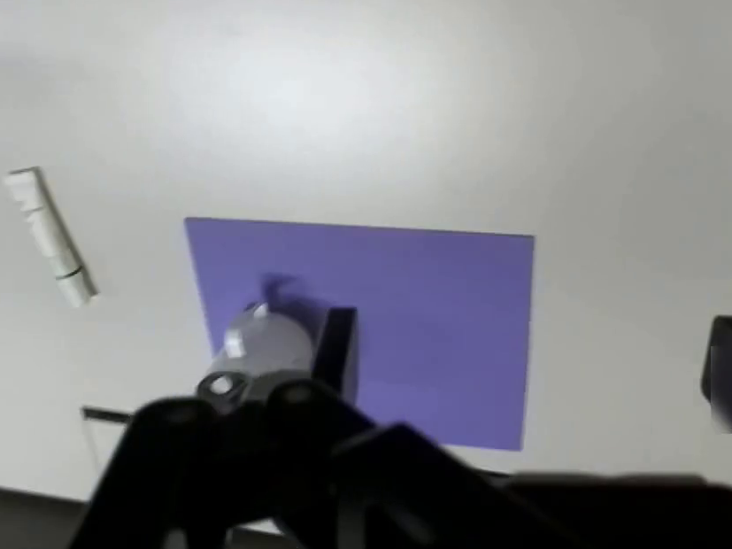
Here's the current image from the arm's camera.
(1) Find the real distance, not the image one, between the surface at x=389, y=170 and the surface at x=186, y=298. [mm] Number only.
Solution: 262
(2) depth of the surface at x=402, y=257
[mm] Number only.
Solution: 599
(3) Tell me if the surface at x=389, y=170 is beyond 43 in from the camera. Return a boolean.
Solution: false
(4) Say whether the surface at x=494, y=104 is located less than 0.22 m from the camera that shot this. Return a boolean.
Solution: false
